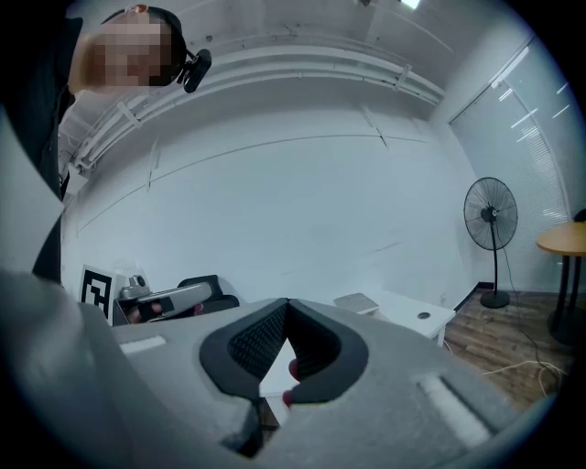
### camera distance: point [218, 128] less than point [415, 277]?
No

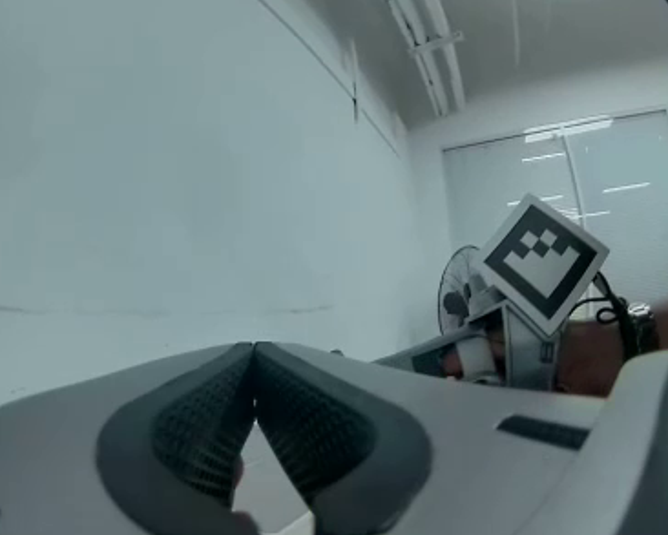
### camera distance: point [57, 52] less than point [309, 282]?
Yes

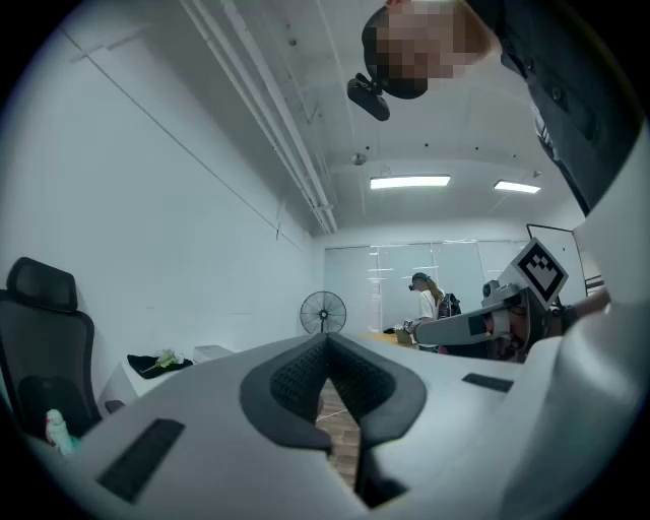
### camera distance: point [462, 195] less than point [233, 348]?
No

